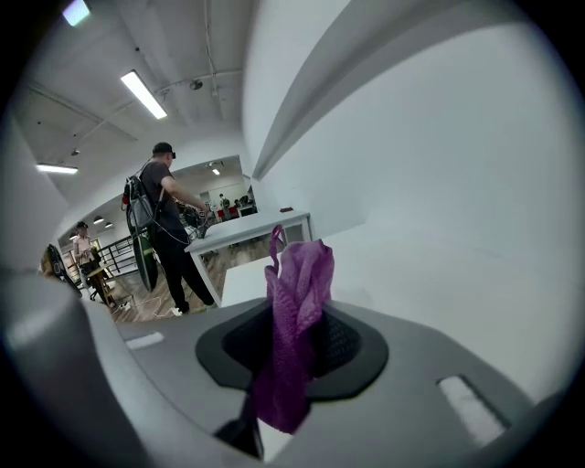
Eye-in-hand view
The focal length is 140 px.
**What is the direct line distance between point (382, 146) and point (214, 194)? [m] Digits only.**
4.96

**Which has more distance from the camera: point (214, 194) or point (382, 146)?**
point (214, 194)

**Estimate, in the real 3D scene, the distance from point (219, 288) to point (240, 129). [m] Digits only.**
3.45

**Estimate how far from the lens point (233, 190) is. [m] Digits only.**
4.41

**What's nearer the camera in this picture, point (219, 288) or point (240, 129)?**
point (219, 288)

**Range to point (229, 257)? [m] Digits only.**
2.46

